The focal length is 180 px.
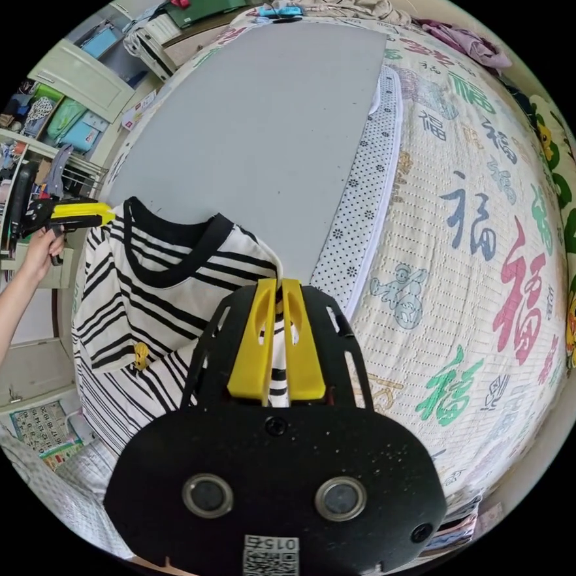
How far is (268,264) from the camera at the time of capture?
0.19 meters

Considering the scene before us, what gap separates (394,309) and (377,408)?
0.414ft

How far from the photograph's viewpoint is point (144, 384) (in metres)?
0.22

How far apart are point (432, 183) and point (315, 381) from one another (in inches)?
10.55

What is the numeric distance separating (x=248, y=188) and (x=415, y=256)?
0.21 m

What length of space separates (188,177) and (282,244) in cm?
18.3

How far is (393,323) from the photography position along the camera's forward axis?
185 mm

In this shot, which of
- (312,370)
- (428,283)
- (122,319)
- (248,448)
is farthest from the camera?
(122,319)

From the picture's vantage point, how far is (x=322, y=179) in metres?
0.19

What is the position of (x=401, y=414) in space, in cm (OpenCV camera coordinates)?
(15.0, 16.4, 18.1)

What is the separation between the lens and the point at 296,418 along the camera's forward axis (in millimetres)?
47

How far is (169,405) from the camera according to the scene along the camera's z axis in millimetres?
213

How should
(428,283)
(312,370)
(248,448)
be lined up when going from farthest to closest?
(428,283) > (312,370) > (248,448)

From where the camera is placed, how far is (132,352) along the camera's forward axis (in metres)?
0.23

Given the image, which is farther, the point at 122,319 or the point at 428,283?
the point at 122,319

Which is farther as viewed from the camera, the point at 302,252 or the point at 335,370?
the point at 302,252

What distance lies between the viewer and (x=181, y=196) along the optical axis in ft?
0.73

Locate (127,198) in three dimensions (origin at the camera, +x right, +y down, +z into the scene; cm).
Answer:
(-30.3, -17.1, 24.3)

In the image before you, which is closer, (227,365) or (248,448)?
(248,448)

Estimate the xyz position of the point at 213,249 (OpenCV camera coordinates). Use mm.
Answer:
(-86, -45, 199)

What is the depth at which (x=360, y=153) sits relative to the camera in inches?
7.27

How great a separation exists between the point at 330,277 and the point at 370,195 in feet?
0.35

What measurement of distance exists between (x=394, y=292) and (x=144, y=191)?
409 mm
